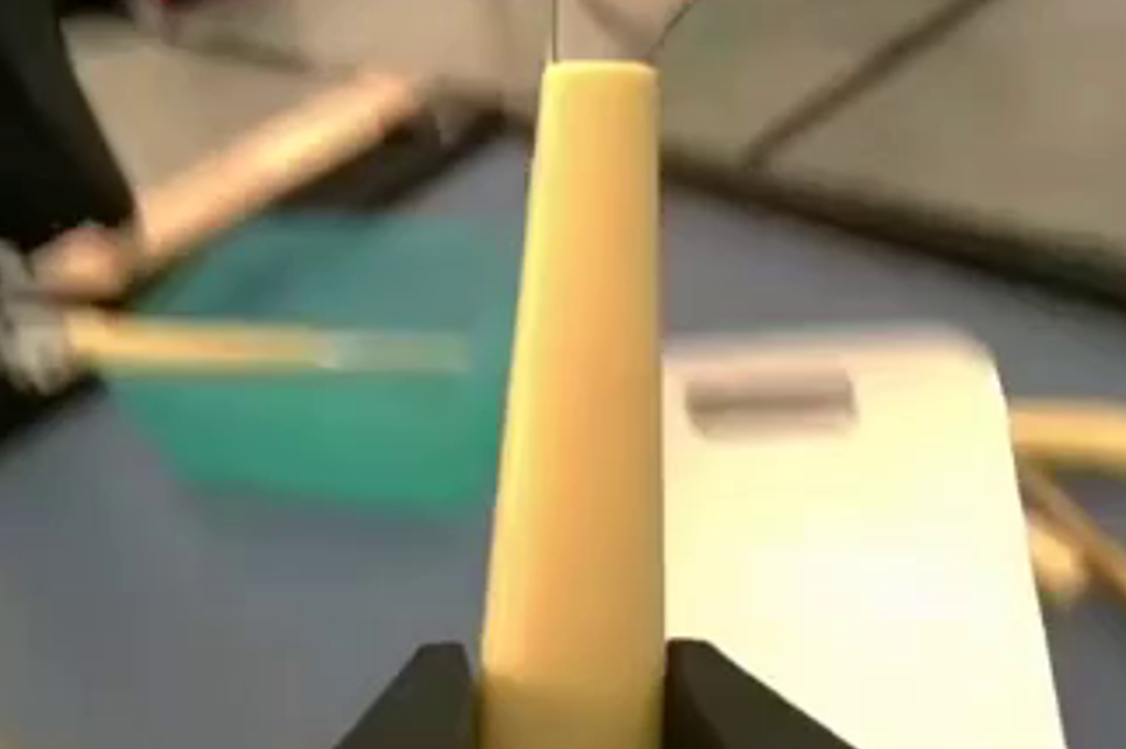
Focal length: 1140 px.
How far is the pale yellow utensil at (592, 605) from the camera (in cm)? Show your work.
Real span ~ 1.6 cm
Endpoints: (488, 604), (663, 606)
Span in pixels = sqrt((663 - 488)**2 + (606 - 604)**2) = 175 px
Distance from the camera = focal length * real span / span in pixels = 1140 * 1.6 / 175 = 10.4 cm
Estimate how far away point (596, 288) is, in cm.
10.7
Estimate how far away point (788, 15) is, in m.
2.84
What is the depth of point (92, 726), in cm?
44.9
